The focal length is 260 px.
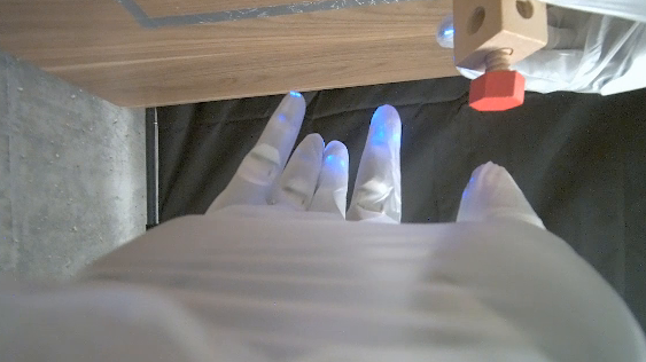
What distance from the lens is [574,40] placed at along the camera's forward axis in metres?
0.15

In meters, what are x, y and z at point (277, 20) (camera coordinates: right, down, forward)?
(-0.064, -0.214, 0.385)

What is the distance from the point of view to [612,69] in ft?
0.49

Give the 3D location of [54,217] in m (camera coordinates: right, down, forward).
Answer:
(-0.461, 0.059, 0.468)

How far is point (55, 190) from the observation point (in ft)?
1.56

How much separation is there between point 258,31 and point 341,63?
17.1 cm

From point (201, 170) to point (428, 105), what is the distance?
0.57 metres

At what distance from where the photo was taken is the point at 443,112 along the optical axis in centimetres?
62.0

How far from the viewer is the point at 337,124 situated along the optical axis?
2.022 feet

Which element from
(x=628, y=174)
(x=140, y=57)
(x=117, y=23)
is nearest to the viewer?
(x=117, y=23)

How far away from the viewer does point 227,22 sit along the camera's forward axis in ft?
1.25

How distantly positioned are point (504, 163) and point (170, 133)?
811mm

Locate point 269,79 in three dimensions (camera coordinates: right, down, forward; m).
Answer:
(-0.108, -0.192, 0.545)

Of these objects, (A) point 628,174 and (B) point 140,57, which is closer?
(B) point 140,57

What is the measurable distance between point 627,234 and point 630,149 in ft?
0.63

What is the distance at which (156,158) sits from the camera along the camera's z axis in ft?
2.09

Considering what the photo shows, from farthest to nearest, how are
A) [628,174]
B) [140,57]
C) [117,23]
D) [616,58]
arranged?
[628,174], [140,57], [117,23], [616,58]

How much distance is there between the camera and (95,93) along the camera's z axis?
539 mm

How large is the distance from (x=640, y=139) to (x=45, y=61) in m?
1.22

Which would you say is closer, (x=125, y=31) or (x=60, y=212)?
(x=125, y=31)

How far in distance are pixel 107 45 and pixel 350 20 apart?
14.25 inches

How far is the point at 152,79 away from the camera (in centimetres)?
50.6

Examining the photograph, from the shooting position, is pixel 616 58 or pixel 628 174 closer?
pixel 616 58
